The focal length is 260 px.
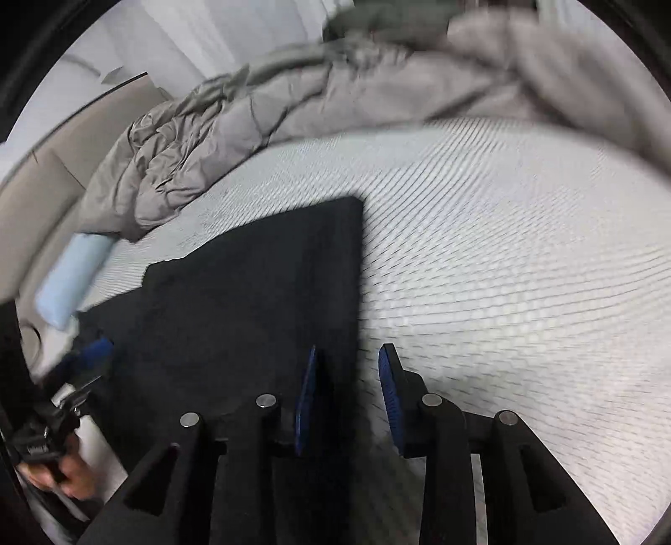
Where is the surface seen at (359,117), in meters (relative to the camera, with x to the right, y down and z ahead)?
(0.030, -0.289, 0.368)

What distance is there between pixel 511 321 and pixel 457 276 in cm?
5.3

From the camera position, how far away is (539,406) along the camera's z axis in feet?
0.35

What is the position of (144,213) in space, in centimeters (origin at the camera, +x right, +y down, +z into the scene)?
(-48.1, -18.2, 47.2)

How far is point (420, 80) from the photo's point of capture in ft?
0.99

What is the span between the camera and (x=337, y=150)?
365 millimetres

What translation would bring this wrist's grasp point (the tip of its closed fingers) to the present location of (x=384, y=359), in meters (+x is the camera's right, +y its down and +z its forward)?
(0.019, -0.003, -0.013)

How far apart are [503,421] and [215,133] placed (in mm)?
654

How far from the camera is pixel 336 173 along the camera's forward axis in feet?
1.05

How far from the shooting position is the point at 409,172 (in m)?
0.27

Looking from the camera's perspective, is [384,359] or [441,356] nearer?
[384,359]

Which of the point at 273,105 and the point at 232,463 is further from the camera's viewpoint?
the point at 273,105

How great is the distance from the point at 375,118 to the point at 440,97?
0.12 metres

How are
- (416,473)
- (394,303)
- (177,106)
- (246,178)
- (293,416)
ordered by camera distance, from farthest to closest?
1. (177,106)
2. (246,178)
3. (394,303)
4. (416,473)
5. (293,416)

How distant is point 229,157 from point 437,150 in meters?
0.43

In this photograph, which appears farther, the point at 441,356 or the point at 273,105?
the point at 273,105

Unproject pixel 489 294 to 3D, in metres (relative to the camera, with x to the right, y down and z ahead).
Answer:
(0.103, 0.004, 0.159)

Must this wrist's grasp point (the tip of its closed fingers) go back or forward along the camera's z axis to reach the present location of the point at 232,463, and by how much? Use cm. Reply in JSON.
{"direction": "back", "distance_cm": 7.9}

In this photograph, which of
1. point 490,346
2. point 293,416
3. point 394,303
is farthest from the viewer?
point 394,303

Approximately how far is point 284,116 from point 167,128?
0.45 m

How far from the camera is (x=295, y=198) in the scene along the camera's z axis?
31.5cm

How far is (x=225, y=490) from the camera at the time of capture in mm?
41

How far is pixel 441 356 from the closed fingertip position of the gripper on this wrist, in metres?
0.06

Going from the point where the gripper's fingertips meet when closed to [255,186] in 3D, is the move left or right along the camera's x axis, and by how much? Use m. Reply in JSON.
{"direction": "left", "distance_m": 0.144}

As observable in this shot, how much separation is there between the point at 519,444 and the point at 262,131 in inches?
23.54

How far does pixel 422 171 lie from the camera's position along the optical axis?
26.5 centimetres

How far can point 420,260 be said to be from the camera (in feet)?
0.64
